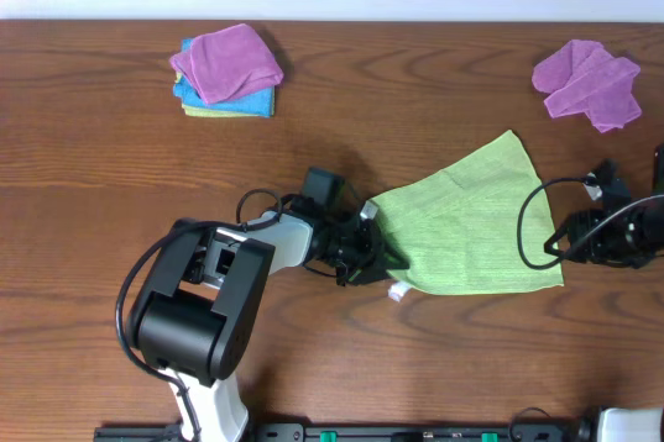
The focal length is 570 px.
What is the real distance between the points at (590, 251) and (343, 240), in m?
0.34
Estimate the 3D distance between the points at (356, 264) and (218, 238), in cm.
32.6
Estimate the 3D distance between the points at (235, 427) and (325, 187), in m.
0.33
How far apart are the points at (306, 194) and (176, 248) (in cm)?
29.3
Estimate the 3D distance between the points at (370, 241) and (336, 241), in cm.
4.8
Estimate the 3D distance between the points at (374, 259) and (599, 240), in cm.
31.6
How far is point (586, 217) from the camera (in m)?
0.72
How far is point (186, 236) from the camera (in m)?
0.51
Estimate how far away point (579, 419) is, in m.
0.71
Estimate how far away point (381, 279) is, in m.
0.88
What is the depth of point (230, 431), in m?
0.65
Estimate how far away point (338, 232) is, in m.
0.82
